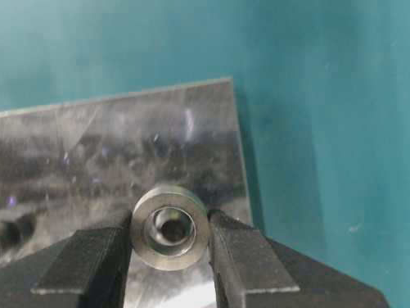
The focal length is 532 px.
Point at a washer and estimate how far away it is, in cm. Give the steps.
Location: (165, 255)
Opposite edges: (170, 184), (170, 270)
Size in the image = 270 - 184 = 86 px
Actual size ≈ 2.7 cm
Distance = focal length * actual size / size in the image = 532 * 2.7 / 86 = 16.7 cm
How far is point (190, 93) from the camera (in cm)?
22.5
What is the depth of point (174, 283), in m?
0.24
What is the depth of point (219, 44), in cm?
24.5
